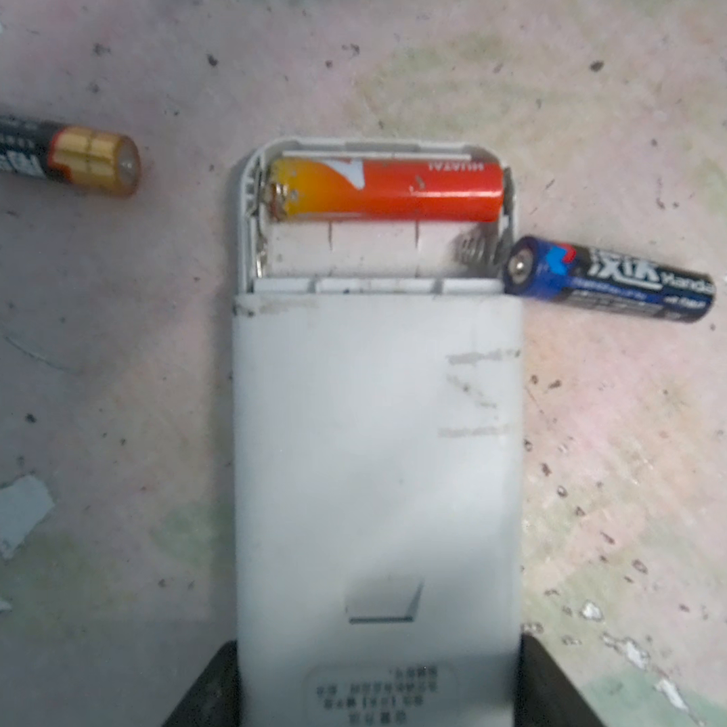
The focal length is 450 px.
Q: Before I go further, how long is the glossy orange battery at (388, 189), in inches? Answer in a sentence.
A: End to end, the glossy orange battery at (388, 189) spans about 1.9 inches.
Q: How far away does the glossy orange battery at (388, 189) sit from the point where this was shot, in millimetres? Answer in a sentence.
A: The glossy orange battery at (388, 189) has a depth from the camera of 91 millimetres.
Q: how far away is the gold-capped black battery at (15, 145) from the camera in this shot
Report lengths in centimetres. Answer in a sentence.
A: The gold-capped black battery at (15, 145) has a depth from the camera of 8.6 centimetres.
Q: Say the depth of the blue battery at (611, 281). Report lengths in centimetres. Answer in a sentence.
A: The distance from the camera to the blue battery at (611, 281) is 9.0 centimetres.
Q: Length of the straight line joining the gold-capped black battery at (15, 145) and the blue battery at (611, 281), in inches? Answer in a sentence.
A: A straight line from the gold-capped black battery at (15, 145) to the blue battery at (611, 281) would be 4.6 inches long.
